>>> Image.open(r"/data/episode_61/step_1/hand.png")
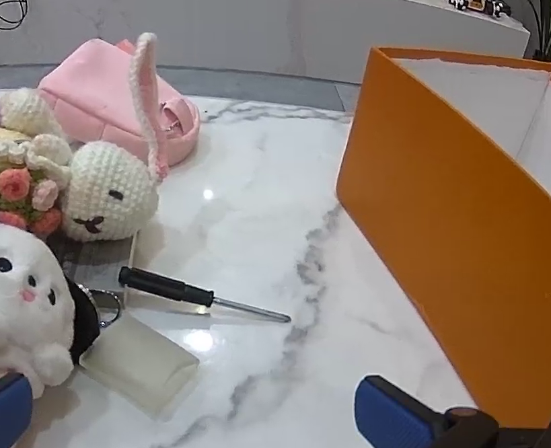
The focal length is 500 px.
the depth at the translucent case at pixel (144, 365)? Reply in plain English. Roughly 22.6 cm from the viewpoint.
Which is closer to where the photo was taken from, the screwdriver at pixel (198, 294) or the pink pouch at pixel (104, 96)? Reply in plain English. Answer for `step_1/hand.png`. The screwdriver is closer to the camera.
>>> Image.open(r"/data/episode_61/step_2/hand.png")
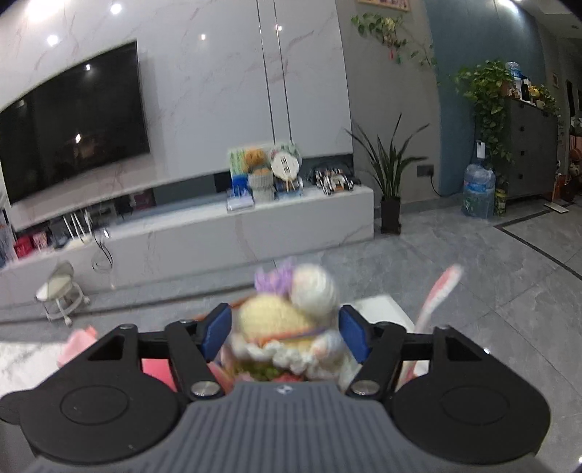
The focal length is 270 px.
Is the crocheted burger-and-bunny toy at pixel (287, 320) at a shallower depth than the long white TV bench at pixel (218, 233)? yes
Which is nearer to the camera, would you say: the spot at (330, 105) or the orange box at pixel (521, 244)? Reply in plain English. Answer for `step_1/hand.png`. Should be the orange box at pixel (521, 244).
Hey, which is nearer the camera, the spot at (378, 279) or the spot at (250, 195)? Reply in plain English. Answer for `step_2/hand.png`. The spot at (378, 279) is closer to the camera.
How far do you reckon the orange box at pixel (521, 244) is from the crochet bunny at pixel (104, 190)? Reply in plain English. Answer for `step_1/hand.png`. I get 20.3 cm.
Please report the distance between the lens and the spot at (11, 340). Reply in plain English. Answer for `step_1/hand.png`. About 15.9 cm from the camera.
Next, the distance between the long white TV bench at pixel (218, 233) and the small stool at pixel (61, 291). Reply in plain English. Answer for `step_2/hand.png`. Close to 95.9 cm.
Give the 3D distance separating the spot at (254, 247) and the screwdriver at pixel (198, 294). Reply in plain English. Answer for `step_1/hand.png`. That's roughly 6.8 cm.
